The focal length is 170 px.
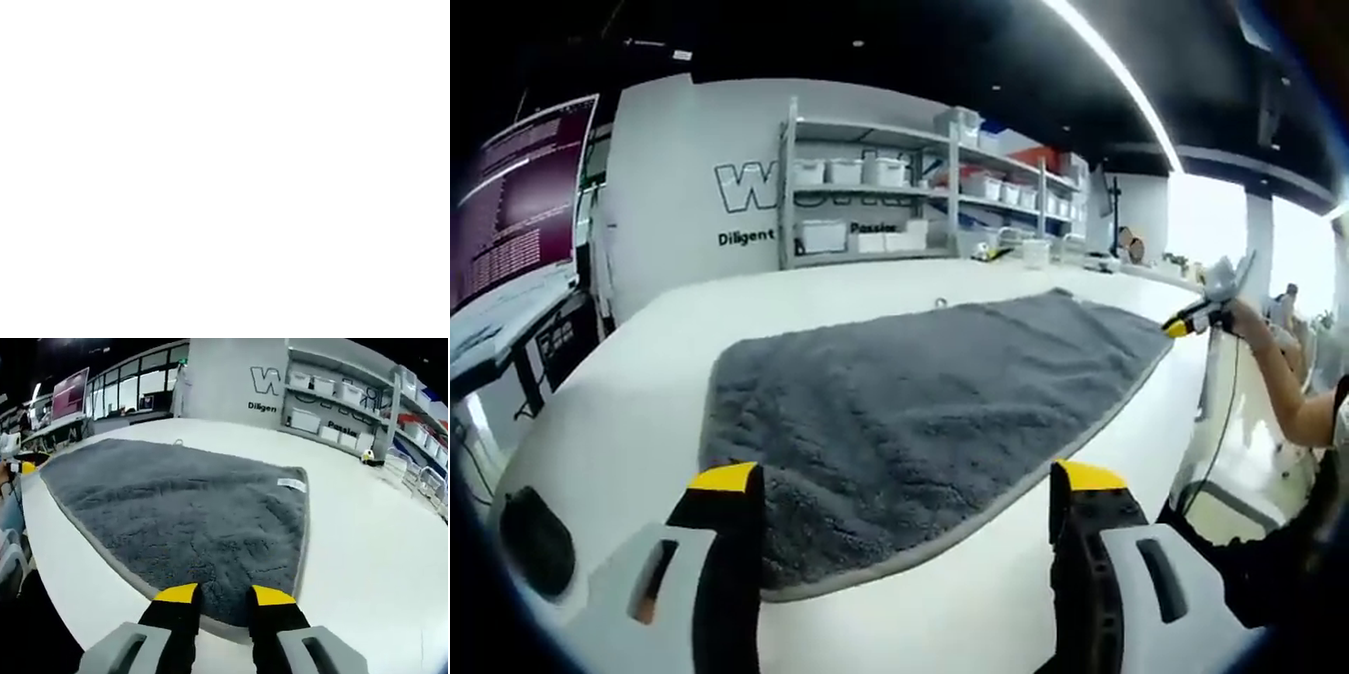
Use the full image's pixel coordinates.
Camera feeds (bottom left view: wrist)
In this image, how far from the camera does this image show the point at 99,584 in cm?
10.6

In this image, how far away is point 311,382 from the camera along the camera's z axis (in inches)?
63.50

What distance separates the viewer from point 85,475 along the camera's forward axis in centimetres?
25.8

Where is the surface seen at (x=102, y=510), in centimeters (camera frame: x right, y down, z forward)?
(-15.5, 0.5, 18.0)

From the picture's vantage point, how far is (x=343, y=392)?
4.327ft

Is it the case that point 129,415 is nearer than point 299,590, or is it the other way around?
point 299,590

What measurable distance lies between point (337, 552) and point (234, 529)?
0.405 ft

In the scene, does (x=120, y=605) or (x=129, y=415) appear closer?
(x=120, y=605)

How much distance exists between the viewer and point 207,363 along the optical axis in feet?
7.074

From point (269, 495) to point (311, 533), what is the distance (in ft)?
0.264

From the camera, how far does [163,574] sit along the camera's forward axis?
12.5cm

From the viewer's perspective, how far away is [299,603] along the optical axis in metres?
0.114

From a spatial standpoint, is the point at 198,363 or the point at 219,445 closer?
the point at 219,445

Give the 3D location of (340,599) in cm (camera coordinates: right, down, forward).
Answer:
(10.6, 8.3, 11.3)

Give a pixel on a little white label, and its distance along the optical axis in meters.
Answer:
(291, 484), 0.276 meters

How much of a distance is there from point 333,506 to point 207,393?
2.963 metres

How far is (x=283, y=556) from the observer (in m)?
0.149

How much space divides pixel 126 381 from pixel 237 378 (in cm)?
359.0
